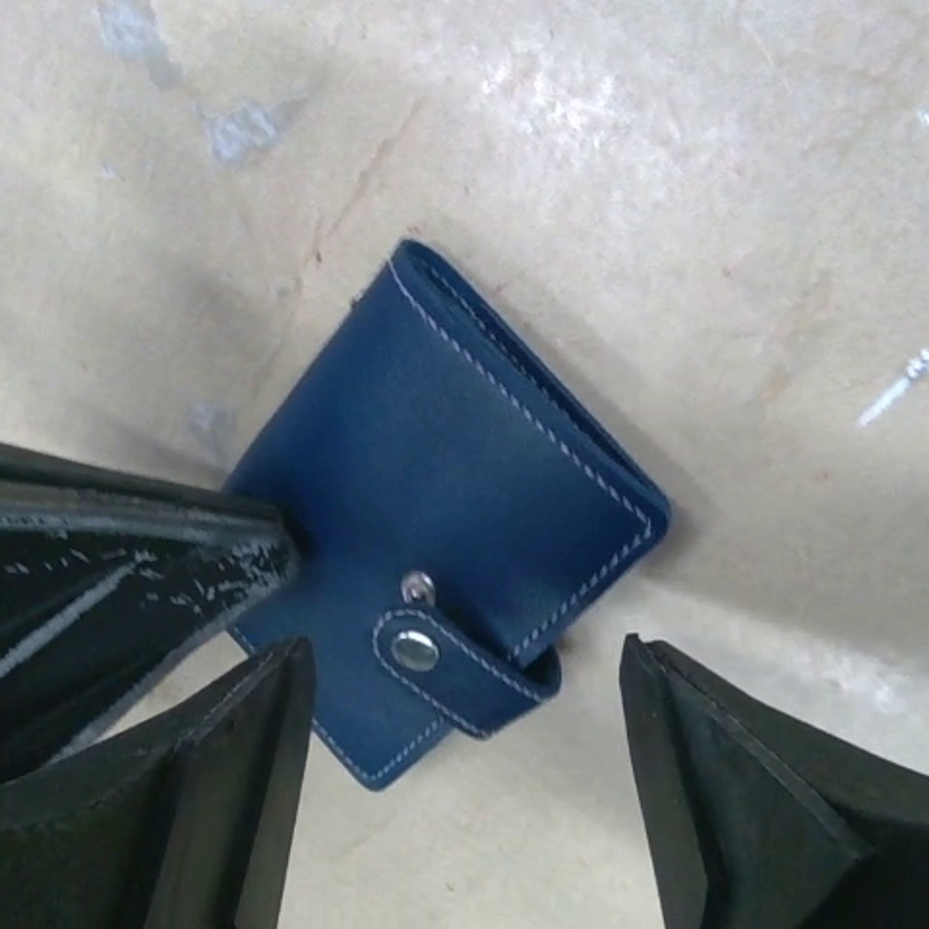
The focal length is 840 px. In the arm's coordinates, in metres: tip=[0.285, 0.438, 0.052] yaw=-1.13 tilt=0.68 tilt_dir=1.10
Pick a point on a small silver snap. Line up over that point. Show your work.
Small silver snap: pixel (415, 653)
Spot straight below the gripper: (518, 632)
Gap right in the image ≈ -0.020 m
Gap up in the image ≈ -0.006 m
Image right, in the arm's axes = (cos(yaw), sin(yaw)) = (cos(-1.13), sin(-1.13)) = (0.427, -0.904)
Image up, in the arm's axes = (-sin(yaw), cos(yaw)) = (0.904, 0.427)
Move = gap right × image right + gap up × image up = -0.020 × (0.427, -0.904) + (-0.006) × (0.904, 0.427) = (-0.014, 0.016) m
Target = tip + move = (0.285, 0.438) + (-0.014, 0.016) = (0.271, 0.454) m
Distance to move = √((-0.014)² + 0.016²) = 0.021 m
Lined up to begin with (within 0.02 m)? 0.021 ≥ 0.02, so no
